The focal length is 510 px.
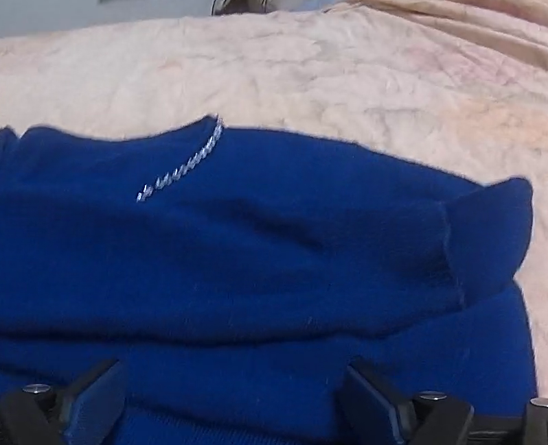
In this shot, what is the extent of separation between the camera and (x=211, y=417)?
157mm

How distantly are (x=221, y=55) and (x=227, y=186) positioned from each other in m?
0.250

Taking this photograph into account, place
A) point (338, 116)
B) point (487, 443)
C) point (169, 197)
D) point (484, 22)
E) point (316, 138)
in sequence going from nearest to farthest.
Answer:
point (487, 443) → point (169, 197) → point (316, 138) → point (338, 116) → point (484, 22)

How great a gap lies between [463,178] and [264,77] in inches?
8.40

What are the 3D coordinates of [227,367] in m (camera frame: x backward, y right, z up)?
(-0.173, -0.016, -0.051)

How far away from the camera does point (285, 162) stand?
0.293 meters

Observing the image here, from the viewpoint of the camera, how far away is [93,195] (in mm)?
245

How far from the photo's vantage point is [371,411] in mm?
111

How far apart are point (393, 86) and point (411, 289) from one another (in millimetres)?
247

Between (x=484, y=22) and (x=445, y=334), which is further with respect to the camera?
(x=484, y=22)

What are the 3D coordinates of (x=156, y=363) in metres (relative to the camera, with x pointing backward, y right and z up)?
(-0.173, -0.041, -0.050)

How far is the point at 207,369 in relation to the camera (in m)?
0.172

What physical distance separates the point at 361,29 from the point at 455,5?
12.2cm

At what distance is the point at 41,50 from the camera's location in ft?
1.866

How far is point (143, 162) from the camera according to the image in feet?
1.000

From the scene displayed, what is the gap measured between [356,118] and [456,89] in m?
0.108

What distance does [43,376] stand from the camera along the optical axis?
171 mm

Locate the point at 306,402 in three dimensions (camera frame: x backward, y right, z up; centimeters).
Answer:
(-16.1, 1.1, -5.9)

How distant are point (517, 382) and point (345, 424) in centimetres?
6.1

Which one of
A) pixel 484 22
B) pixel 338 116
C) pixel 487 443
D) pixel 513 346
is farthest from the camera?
pixel 484 22

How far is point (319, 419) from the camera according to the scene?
155 millimetres

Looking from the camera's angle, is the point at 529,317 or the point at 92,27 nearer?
the point at 529,317
